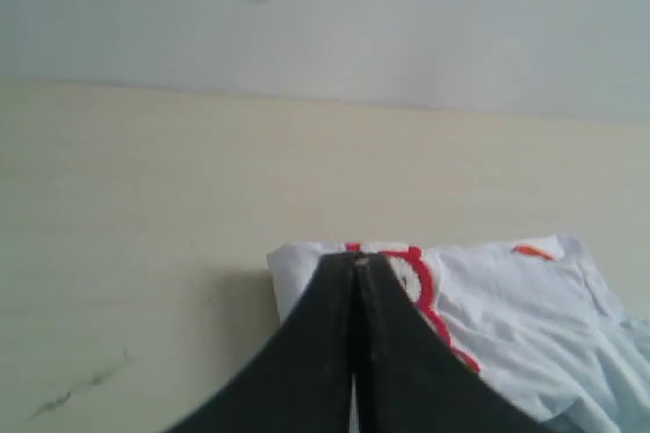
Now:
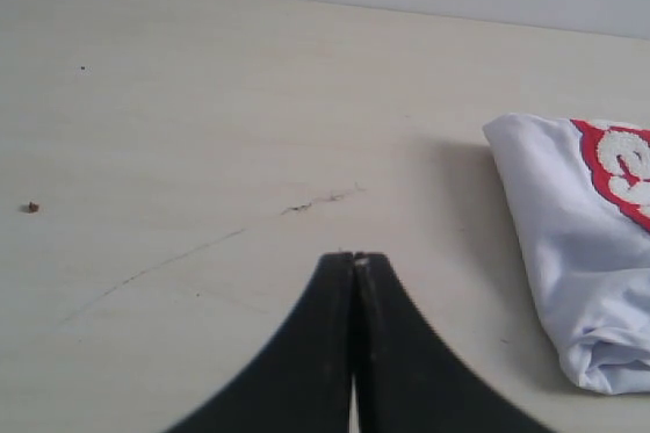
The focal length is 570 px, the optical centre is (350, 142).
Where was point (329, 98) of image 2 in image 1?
[101, 228]
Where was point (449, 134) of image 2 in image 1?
[234, 261]
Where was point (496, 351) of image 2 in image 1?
out of view
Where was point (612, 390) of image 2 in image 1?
out of view
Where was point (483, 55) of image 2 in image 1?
[276, 149]
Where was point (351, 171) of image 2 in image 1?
[119, 332]
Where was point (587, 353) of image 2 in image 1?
out of view
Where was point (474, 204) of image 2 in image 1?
[251, 354]
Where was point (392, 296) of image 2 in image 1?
on the gripper
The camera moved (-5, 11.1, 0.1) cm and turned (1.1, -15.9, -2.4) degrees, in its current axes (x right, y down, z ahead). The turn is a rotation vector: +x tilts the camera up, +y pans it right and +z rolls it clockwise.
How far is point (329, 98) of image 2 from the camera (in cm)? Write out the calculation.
Same point in image 1: (101, 228)
Lens distortion: small
Without the rotation = (101, 228) rotated by (-1.1, 15.9, 2.4) degrees = (269, 226)
Shift in y = 226 − 98 = 128 px
Pixels from centre = 226 − 142 = 84 px
Depth = (focal length × move down − pixels from centre × move ahead) ÷ shift = (570 × 11.1 − 84 × 0.1) ÷ 128 = (6327 − 8.4) ÷ 128 = 6318.6 ÷ 128 = 49.4 cm
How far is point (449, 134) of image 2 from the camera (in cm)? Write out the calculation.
Same point in image 1: (234, 261)
Lens distortion: small
Without the rotation = (234, 261) rotated by (-1.1, 15.9, 2.4) degrees = (389, 269)
Shift in y = 269 − 134 = 135 px
Pixels from centre = 269 − 142 = 127 px
Depth = (focal length × move down − pixels from centre × move ahead) ÷ shift = (570 × 11.1 − 127 × 0.1) ÷ 135 = (6327 − 12.7) ÷ 135 = 6314.3 ÷ 135 = 46.8 cm
